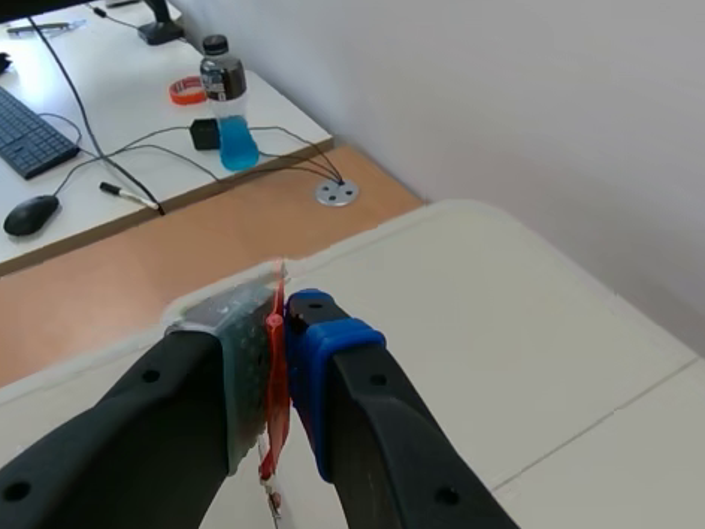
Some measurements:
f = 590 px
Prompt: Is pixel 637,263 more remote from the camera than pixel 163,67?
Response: no

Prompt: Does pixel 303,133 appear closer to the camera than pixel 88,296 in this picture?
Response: no

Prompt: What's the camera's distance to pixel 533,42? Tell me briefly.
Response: The camera sees pixel 533,42 at a depth of 64.5 centimeters.

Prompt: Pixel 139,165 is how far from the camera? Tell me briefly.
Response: The camera sees pixel 139,165 at a depth of 106.0 centimeters.

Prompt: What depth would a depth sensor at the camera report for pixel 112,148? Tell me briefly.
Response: Pixel 112,148 appears at a camera distance of 110.9 centimeters.

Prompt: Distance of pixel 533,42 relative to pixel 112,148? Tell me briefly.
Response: The segment joining pixel 112,148 and pixel 533,42 has a length of 79.9 centimeters.

